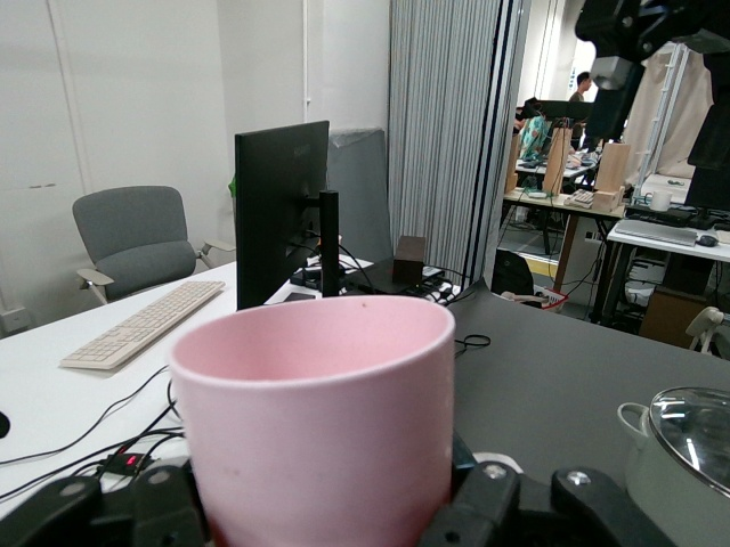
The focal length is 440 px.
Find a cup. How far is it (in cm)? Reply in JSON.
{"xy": [317, 401], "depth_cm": 8.2}
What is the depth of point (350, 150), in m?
2.340
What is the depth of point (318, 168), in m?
1.081
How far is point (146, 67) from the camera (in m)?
2.112
